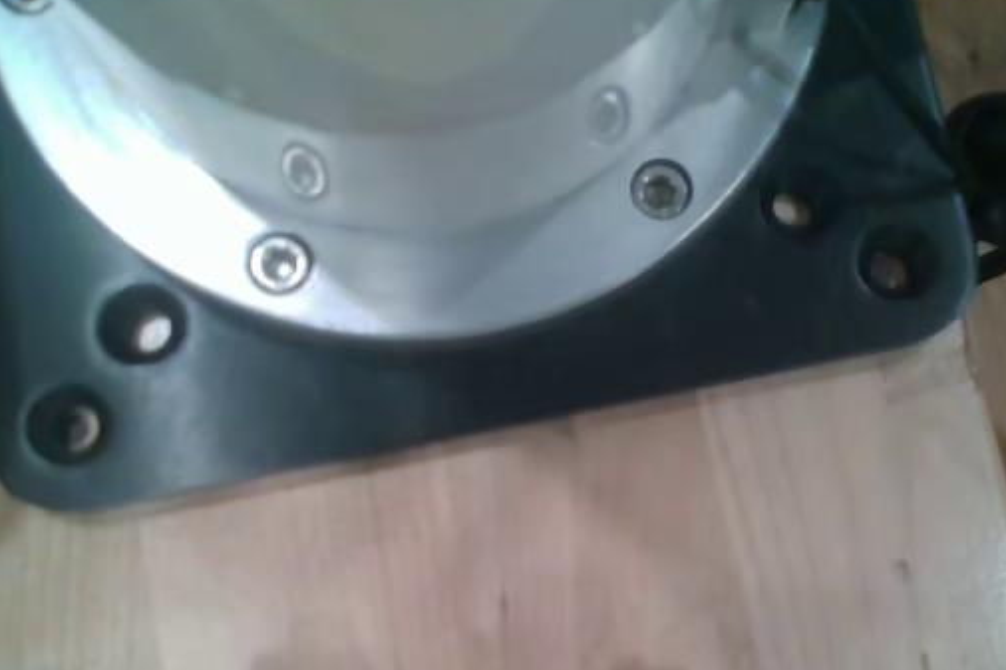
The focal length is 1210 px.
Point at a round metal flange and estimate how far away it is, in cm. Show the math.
Position in the image: (478, 225)
Opposite edges: (49, 163), (778, 130)
Size in the image = √((778 - 49)² + (163 - 130)²) = 730 px
Actual size ≈ 10.1 cm
Depth = focal length × actual size / size in the image = 1210 × 10.1 / 730 = 16.7 cm
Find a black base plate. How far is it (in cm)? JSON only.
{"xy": [253, 400], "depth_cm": 17.6}
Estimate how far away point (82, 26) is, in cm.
16.5
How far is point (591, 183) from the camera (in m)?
0.169
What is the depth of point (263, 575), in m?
0.177
